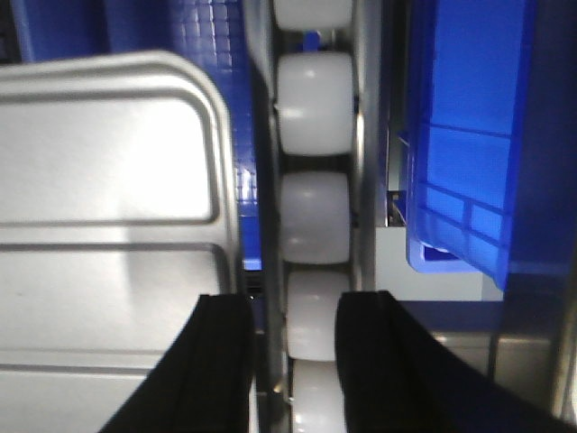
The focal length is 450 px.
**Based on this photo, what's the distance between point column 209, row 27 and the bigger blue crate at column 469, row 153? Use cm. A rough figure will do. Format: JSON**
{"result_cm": 40}

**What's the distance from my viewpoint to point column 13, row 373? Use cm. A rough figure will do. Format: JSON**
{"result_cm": 15}

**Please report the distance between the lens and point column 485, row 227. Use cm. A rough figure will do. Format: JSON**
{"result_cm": 40}

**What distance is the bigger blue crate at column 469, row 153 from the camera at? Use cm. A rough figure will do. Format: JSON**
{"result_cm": 41}

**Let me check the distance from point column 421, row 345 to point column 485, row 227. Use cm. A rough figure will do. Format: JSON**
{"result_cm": 35}

